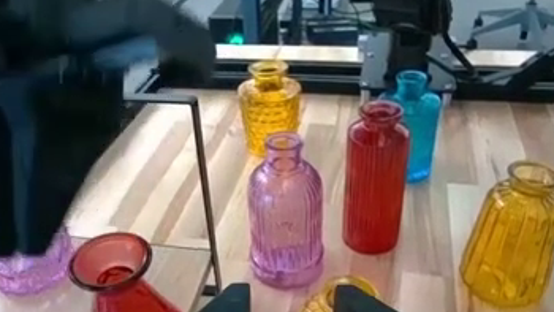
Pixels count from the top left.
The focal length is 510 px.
gripper approach distance the red vase at (377, 133): 0.31 m
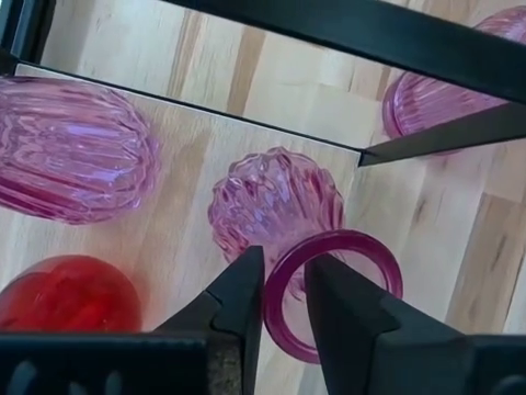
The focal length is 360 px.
gripper approach distance the shelved pink vase at (41, 143): 0.02 m
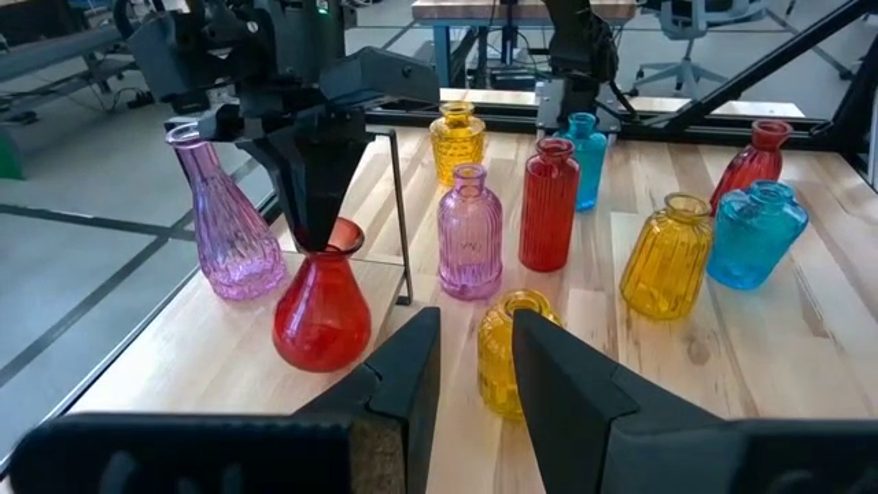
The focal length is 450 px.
gripper approach distance the yellow vase at (663, 276): 0.26 m
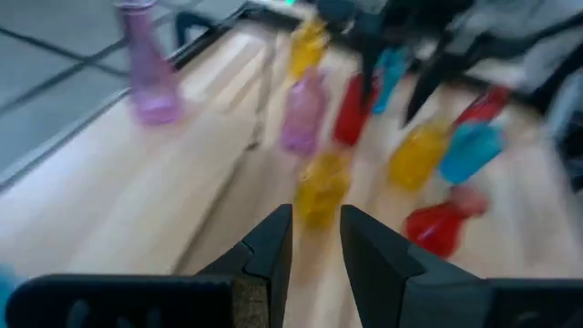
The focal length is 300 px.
gripper approach distance the yellow vase at (324, 176): 0.20 m
